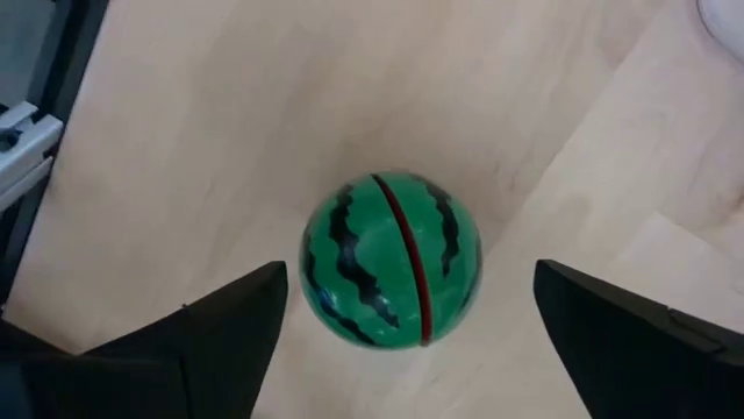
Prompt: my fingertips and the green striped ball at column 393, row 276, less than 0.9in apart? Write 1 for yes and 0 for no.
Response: 1

